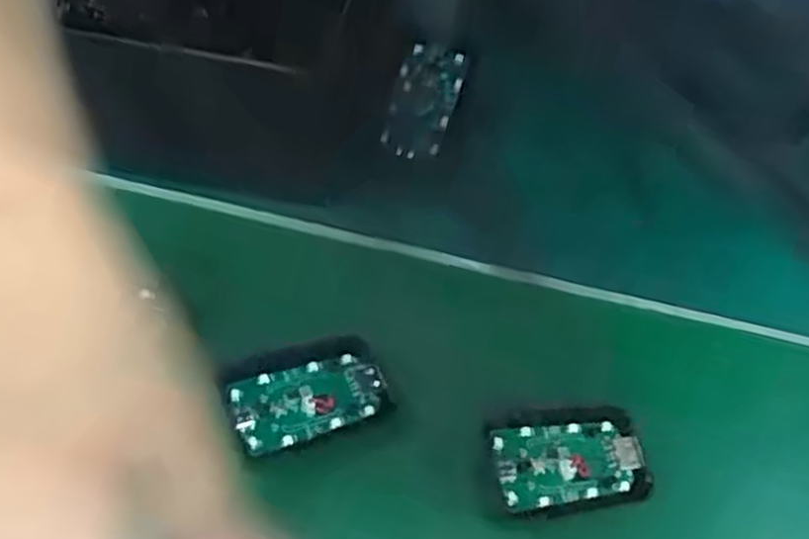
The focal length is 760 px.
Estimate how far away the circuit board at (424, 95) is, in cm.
37.5
